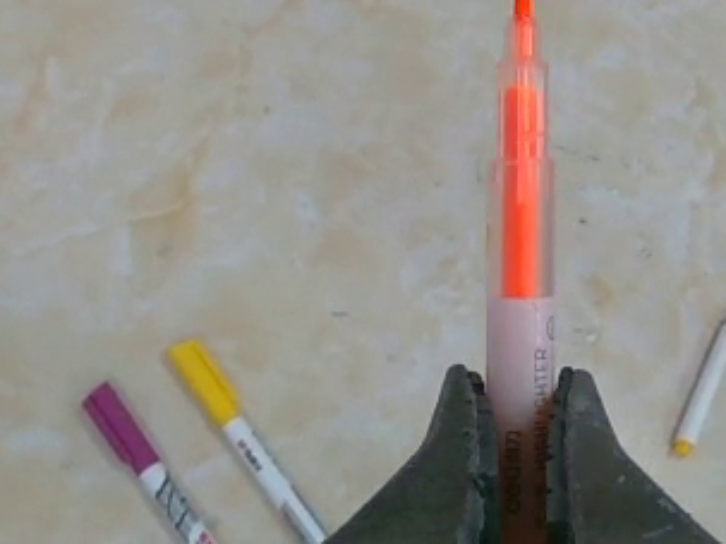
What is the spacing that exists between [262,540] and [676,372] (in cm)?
20.8

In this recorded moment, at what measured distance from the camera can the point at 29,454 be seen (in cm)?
40.4

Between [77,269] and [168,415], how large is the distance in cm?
7.7

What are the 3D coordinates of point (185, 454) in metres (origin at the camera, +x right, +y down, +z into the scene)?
(-0.072, 0.076, 0.409)

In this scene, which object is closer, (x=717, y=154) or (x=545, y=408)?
(x=545, y=408)

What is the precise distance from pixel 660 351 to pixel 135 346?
0.242m

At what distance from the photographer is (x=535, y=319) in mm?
129

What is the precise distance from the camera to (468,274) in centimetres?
45.0

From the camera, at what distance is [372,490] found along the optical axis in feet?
1.343

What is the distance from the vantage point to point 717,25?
0.522 m

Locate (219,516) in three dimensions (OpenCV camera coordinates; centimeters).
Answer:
(-5.7, 10.1, 40.0)

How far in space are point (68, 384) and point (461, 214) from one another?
191 mm

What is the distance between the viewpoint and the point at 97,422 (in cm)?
39.9

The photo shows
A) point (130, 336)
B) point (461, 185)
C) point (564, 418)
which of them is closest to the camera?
point (564, 418)

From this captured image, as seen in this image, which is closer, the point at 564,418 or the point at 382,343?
the point at 564,418

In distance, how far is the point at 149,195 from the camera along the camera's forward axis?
450 millimetres

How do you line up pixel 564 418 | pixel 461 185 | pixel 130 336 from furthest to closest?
pixel 461 185
pixel 130 336
pixel 564 418

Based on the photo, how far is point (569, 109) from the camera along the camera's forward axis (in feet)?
1.607

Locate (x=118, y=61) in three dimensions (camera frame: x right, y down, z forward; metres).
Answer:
(-0.114, -0.101, 0.473)

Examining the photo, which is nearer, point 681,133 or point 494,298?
point 494,298

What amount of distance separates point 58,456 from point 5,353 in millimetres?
50

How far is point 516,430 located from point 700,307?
0.366m

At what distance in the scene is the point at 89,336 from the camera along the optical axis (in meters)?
0.423
